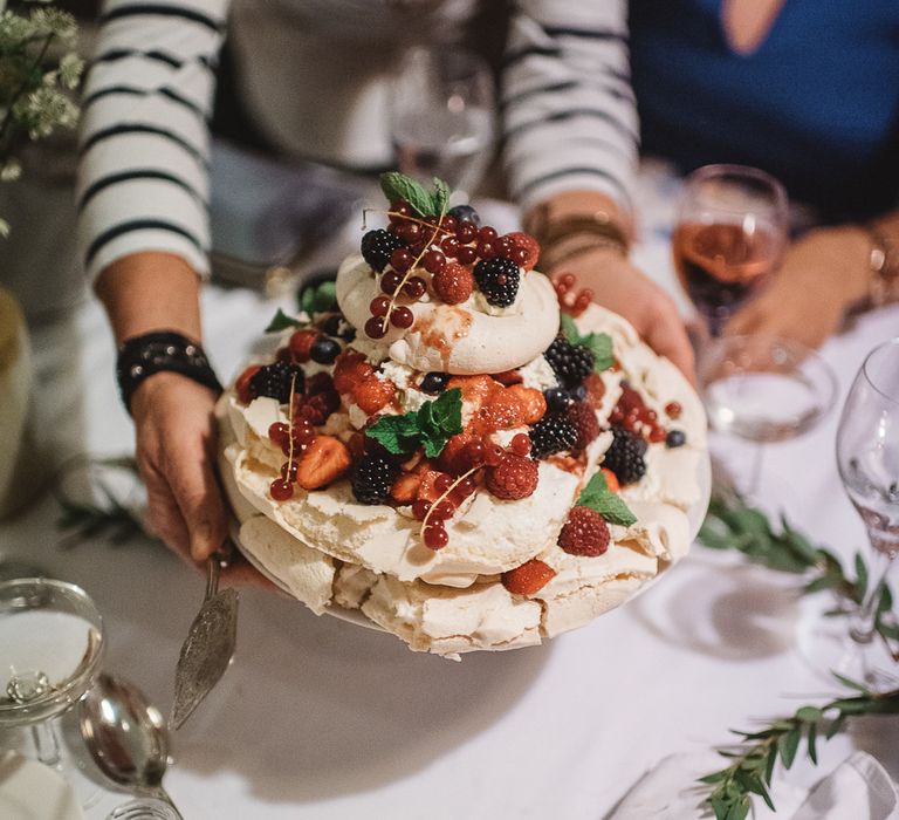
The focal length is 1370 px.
need width of the wine glass @ (728, 238)
0.082m
From this photo, how wide is the tiered meringue dessert?
0.260m
Judging by the image, how wide do you think the spoon is?
0.045m
Checking: how far is the white napkin from my camera right now?
0.762m
Length of the straight line joining the spoon @ (125, 737) and the white napkin @ (790, 801)?
0.373m
